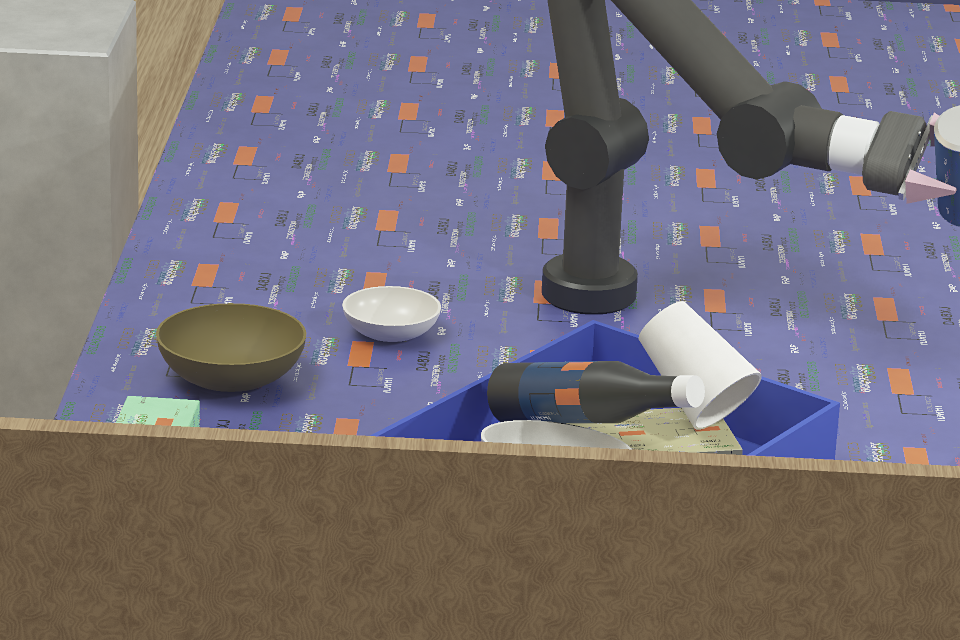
**Camera-wise, pixel (477, 247) or the bottle at (585, 392), which is closer?
[A] the bottle at (585, 392)
[B] pixel (477, 247)**
[A] the bottle at (585, 392)

**Does pixel (611, 354) fall at a range of less than 16 ft from the camera?
[A] Yes
[B] No**
[A] Yes

**Need depth of the cup at (700, 357) from the camera.
[A] 9 ft
[B] 15 ft**
[A] 9 ft

**Say the depth of the bowl at (231, 345).
[A] 10 ft
[B] 5 ft
[C] 45 ft
[D] 22 ft**
[A] 10 ft

**Find the distance between the cup at (700, 357) and the bowl at (231, 345).
[A] 3 ft
[B] 2 ft**
[B] 2 ft

**Which of pixel (337, 248) and pixel (756, 555) is the camera farther from?
[A] pixel (337, 248)
[B] pixel (756, 555)**
[A] pixel (337, 248)

**Distance of pixel (378, 452) from the lens?
[A] 7 ft
[B] 15 ft
[C] 33 ft**
[A] 7 ft

**Please tell me the depth of pixel (630, 420) as seen from the camera.
[A] 15 ft
[B] 10 ft
[C] 6 ft
[D] 4 ft**
[B] 10 ft

